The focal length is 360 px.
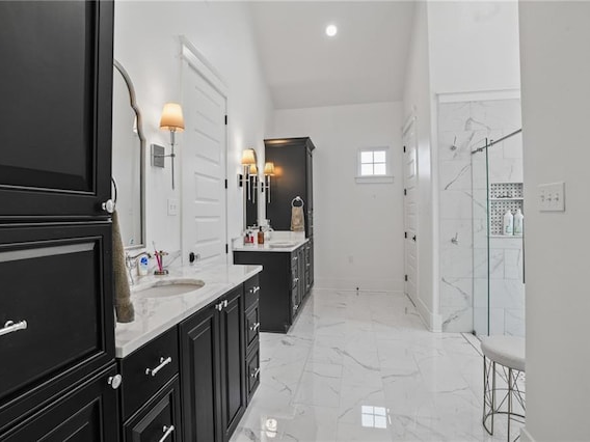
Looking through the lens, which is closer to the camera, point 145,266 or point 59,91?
point 59,91

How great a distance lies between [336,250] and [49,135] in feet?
18.0

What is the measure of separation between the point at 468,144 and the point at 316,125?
111 inches

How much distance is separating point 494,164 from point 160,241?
3298 mm

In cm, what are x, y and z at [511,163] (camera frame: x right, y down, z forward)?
(218, -58, 366)

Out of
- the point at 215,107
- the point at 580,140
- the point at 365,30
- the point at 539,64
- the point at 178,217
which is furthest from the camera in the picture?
the point at 365,30

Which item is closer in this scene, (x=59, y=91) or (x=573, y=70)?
(x=59, y=91)

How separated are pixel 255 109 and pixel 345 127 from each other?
177cm

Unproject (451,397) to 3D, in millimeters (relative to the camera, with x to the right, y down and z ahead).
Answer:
(1067, 1211, 2477)

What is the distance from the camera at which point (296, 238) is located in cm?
510

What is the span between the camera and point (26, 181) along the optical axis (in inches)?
27.3

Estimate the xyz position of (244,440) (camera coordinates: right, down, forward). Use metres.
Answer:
(-0.28, 1.22, 1.99)

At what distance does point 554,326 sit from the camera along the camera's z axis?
5.16 ft

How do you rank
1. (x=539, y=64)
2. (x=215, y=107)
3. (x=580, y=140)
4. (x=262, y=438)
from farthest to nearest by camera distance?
(x=215, y=107) → (x=262, y=438) → (x=539, y=64) → (x=580, y=140)

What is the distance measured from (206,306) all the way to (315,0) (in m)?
4.51

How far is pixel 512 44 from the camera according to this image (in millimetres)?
3638

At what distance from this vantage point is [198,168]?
2.96 metres

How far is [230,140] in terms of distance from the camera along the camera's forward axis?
380cm

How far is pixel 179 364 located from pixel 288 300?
8.31 feet

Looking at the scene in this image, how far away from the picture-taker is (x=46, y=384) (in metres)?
0.74

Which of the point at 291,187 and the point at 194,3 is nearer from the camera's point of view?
the point at 194,3

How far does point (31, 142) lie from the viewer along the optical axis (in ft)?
2.30

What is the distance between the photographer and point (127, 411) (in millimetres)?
1039
